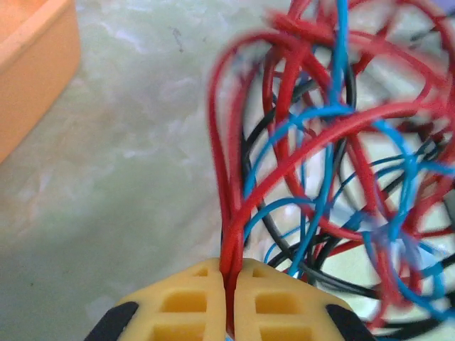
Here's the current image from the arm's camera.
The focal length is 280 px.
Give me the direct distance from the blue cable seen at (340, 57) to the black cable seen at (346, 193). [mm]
151 mm
